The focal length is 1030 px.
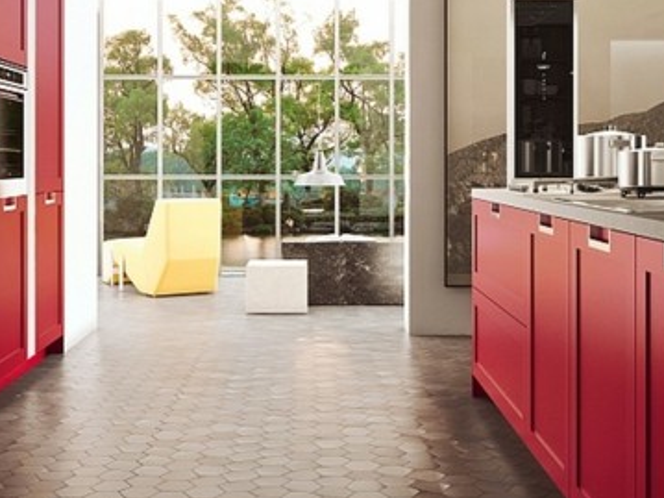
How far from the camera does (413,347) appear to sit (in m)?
6.60

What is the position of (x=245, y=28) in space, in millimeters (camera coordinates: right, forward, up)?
(-932, 10848, 2364)

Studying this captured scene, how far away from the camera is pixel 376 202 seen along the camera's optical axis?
36.5 ft

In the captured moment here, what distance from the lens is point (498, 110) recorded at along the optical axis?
22.8 feet

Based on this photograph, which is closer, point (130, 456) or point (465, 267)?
point (130, 456)

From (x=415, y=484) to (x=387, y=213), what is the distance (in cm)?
751

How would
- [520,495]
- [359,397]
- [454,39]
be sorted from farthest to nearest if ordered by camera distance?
[454,39] > [359,397] > [520,495]

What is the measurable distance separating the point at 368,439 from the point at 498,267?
896mm

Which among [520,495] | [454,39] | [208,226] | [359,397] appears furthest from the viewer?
[208,226]

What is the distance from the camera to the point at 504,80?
6.93 meters

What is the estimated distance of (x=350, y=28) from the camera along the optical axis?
431 inches

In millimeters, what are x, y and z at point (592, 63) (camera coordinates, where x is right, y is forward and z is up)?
(1739, 6918, 1241)

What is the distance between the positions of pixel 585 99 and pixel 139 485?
442 centimetres

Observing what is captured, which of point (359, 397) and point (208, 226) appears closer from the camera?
point (359, 397)

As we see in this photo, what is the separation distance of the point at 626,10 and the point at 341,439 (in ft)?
13.0

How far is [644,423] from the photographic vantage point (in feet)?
8.10

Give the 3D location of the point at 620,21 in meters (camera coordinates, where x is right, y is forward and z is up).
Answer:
(1.92, 6.88, 1.52)

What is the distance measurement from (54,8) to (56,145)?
0.82m

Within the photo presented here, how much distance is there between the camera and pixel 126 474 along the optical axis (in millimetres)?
3795

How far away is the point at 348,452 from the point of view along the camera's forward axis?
4.14m

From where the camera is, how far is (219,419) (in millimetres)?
4664

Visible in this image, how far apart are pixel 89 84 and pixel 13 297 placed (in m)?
2.22

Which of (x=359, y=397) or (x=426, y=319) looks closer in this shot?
(x=359, y=397)
